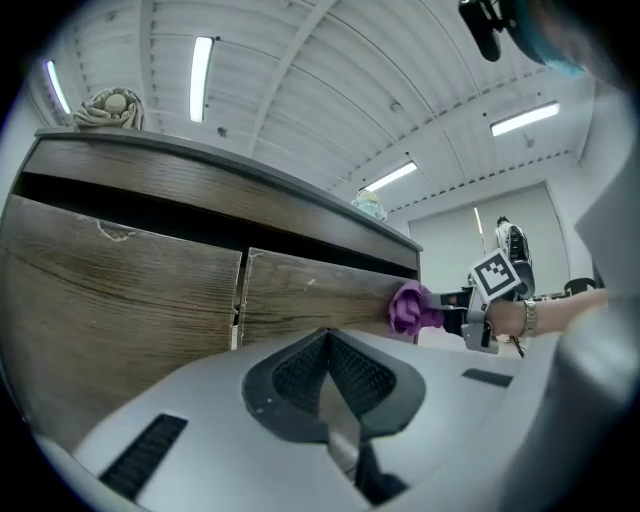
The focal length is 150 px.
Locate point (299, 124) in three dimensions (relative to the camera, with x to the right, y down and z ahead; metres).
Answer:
(-0.343, -1.950, 1.822)

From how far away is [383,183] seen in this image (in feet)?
8.155

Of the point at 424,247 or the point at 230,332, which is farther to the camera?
the point at 424,247

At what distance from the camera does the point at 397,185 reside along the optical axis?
2953mm

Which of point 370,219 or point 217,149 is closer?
point 217,149

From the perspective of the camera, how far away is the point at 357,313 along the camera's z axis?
20.7cm

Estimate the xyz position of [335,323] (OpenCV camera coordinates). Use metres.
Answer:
(0.016, 0.086, 0.183)

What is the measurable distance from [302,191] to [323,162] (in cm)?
293.6

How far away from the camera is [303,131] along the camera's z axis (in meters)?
1.948

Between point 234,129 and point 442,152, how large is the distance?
343.9 cm

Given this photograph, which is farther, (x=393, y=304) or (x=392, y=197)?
(x=392, y=197)

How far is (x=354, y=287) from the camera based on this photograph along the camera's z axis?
0.689 ft

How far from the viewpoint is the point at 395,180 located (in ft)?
9.222

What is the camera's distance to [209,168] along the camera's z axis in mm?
118

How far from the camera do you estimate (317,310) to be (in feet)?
0.564

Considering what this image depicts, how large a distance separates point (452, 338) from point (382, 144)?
11.196 feet

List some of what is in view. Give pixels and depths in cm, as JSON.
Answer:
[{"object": "cloth", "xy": [407, 307], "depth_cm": 24.7}]

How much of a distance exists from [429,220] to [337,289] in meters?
4.238
